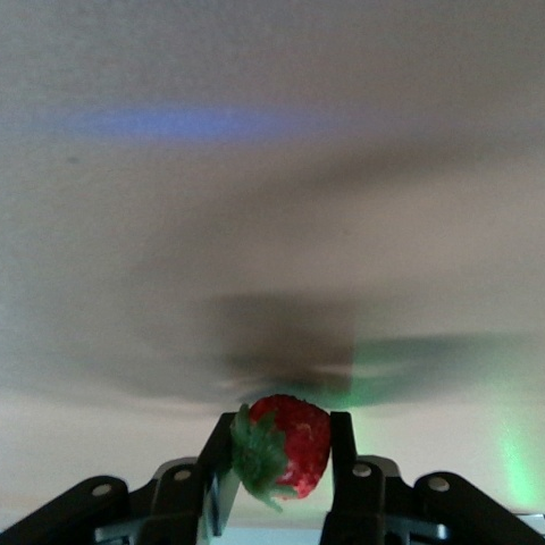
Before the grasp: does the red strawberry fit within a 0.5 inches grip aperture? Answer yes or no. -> No
